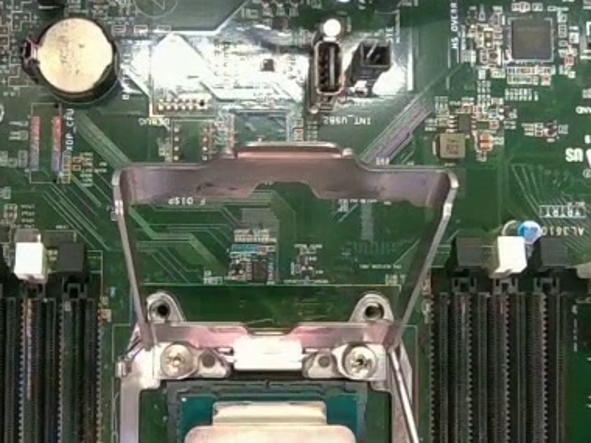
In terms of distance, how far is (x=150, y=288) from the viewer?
6.25 inches

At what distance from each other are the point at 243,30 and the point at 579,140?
0.10m

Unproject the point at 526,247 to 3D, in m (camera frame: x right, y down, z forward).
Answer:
(0.057, 0.007, 0.158)

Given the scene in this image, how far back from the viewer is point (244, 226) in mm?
163

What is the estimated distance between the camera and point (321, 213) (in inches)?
6.53

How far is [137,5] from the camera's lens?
16.6 centimetres

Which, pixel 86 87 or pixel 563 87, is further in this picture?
pixel 563 87

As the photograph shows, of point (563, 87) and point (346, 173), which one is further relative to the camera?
point (563, 87)

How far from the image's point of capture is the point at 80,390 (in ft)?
0.50

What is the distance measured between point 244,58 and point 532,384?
11.4 cm

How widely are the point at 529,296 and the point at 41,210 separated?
12.9 centimetres

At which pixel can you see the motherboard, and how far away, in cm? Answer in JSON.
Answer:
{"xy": [255, 251], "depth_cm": 16.3}

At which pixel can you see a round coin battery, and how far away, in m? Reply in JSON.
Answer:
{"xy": [72, 53], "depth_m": 0.157}

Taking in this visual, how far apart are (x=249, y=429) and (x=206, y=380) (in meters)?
0.02

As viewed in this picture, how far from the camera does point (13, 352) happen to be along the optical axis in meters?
0.15

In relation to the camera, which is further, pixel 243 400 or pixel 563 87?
pixel 563 87

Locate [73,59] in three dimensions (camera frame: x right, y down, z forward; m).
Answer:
(-0.057, -0.042, 0.157)

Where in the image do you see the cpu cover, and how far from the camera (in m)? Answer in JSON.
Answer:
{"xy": [286, 176], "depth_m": 0.110}

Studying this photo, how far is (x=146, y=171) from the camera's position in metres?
0.11

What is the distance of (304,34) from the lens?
0.559 feet
